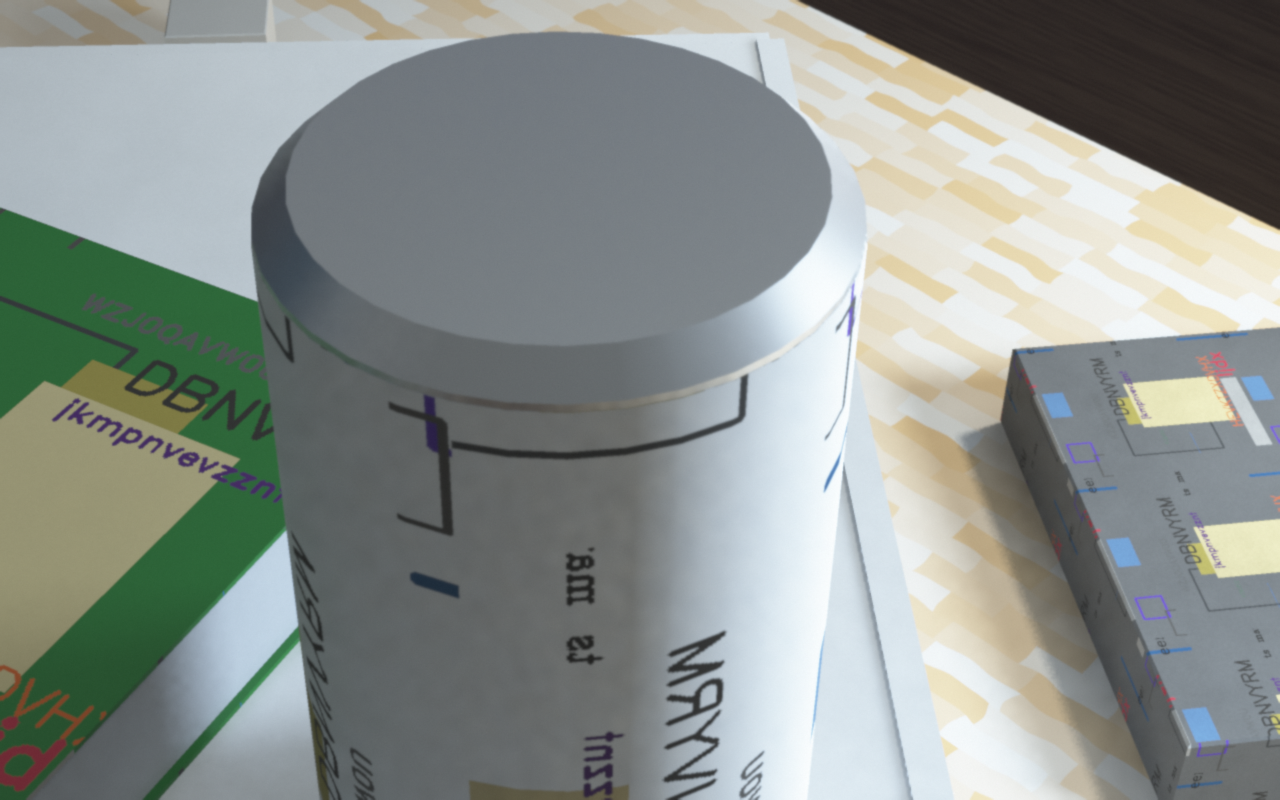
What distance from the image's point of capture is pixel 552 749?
0.238 meters

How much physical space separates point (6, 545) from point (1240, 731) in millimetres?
368

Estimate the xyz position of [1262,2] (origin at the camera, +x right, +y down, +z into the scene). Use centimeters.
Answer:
(76.5, -48.8, 263.1)

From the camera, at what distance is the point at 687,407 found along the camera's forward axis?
0.686ft

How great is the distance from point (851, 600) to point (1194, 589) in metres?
0.295

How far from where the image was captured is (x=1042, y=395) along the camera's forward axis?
68.0 cm

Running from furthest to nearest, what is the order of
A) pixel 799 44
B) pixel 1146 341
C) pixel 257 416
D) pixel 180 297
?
pixel 799 44
pixel 1146 341
pixel 180 297
pixel 257 416

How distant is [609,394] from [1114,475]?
1.544 ft

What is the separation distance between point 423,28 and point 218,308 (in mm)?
559

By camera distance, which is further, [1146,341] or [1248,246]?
[1248,246]

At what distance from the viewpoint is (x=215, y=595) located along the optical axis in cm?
31.3

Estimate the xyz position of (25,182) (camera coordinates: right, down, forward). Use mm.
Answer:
(-125, -44, 435)

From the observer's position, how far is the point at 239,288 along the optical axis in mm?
410

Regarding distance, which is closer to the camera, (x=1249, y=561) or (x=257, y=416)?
(x=257, y=416)

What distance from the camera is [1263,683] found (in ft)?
1.932

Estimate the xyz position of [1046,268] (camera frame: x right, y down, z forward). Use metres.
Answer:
(0.149, -0.048, 0.785)

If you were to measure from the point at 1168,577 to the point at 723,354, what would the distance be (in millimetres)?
438

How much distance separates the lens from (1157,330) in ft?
2.488

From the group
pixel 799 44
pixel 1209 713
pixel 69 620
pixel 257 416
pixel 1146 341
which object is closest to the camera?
pixel 69 620

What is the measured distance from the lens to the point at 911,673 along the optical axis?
1.107 ft

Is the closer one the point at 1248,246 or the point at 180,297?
the point at 180,297

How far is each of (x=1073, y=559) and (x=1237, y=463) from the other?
0.059 metres

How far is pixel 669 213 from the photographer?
223mm
